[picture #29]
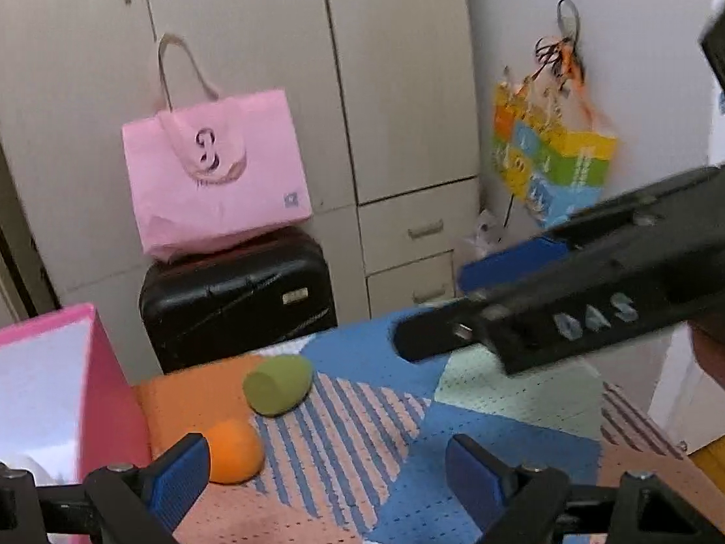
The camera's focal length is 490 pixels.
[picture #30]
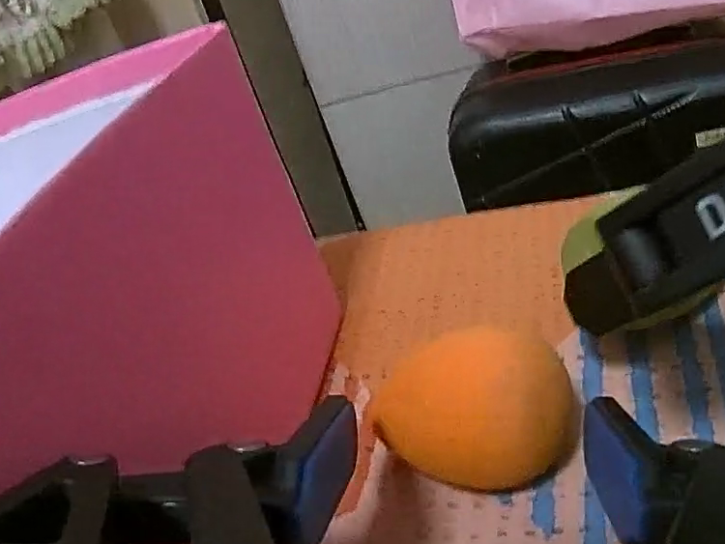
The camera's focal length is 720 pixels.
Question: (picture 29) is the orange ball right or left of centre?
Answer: left

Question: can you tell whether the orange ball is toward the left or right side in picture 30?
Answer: right

